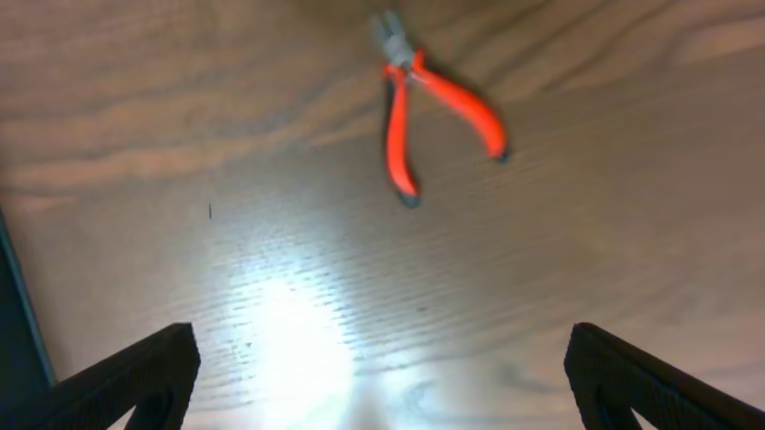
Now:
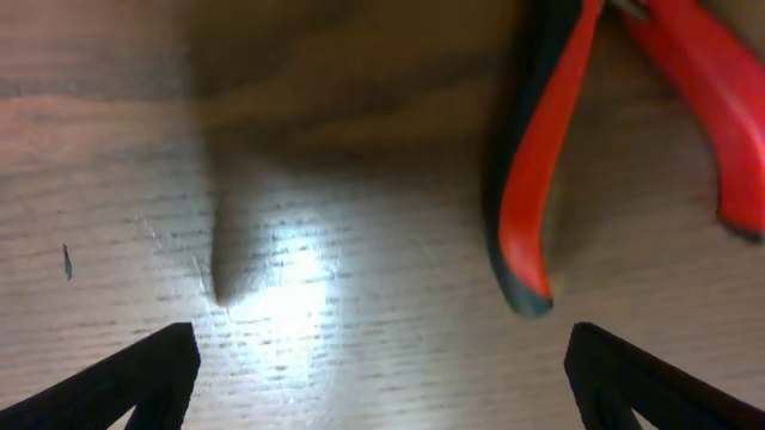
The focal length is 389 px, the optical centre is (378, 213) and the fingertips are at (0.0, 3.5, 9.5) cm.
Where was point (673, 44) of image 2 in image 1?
[435, 90]
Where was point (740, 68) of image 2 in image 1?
[460, 95]
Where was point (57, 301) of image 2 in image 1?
[204, 231]
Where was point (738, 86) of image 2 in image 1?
[462, 102]
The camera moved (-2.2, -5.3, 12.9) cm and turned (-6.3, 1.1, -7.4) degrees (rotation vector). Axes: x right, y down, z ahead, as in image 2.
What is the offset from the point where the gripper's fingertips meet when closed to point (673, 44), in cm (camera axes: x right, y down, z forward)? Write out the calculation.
Match in image 1: (435, 90)
Lens distortion: small
Corrected for the turn = (435, 90) rotated by (6.3, -1.1, 7.4) degrees = (448, 50)
Parallax in x = 448 - 673 = -225 px
Pixels from centre = 448 - 378 = 70 px
Depth = (focal length × move right - pixels from centre × move ahead) / parallax = (389 × (-2.2) - 70 × 12.9) / (-225) = (-855.8 - 903) / (-225) = -1758.8 / (-225) = 7.8 cm
Right of the camera = (x - centre x) × depth / focal length = (673 - 378) × 7.8 / 389 = 5.9 cm
Down from the camera = (y - centre y) × depth / focal length = (44 - 213) × 7.8 / 389 = -3.4 cm
From the fingertips = (right, down, depth) - fingertips = (5.9, -3.4, 7.8) - (0.0, 3.5, 9.5) = (5.9, -6.9, -1.7) cm
Between the fingers? no
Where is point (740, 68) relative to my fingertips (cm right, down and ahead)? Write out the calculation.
Match in image 1: (460, 95)
Lens distortion: small
Corrected for the turn = (460, 95) rotated by (6.3, -1.1, 7.4) degrees = (473, 59)
Parallax in x = 473 - 740 = -267 px
Pixels from centre = 473 - 378 = 95 px
Depth = (focal length × move right - pixels from centre × move ahead) / parallax = (389 × (-2.2) - 95 × 12.9) / (-267) = (-855.8 - 1225.5) / (-267) = -2081.3 / (-267) = 7.8 cm
Right of the camera = (x - centre x) × depth / focal length = (740 - 378) × 7.8 / 389 = 7.3 cm
Down from the camera = (y - centre y) × depth / focal length = (68 - 213) × 7.8 / 389 = -2.9 cm
From the fingertips = (right, down, depth) - fingertips = (7.3, -2.9, 7.8) - (0.0, 3.5, 9.5) = (7.3, -6.4, -1.7) cm
Between the fingers? no
